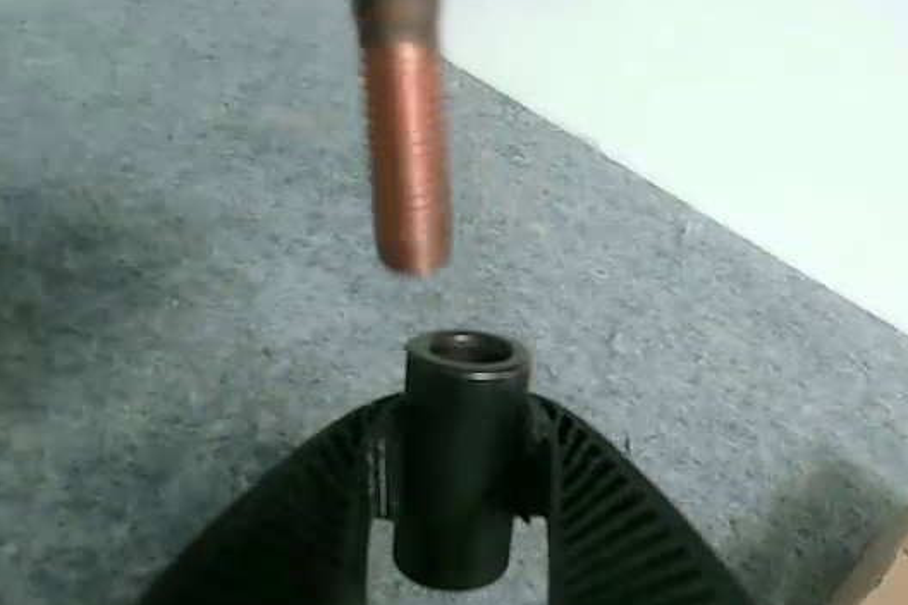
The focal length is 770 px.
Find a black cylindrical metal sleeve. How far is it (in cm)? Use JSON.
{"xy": [465, 404], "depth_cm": 11.0}
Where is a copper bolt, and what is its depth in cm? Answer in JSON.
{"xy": [403, 69], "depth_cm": 7.7}
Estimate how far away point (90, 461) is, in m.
0.22
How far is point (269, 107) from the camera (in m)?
0.39
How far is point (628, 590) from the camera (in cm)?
8.5
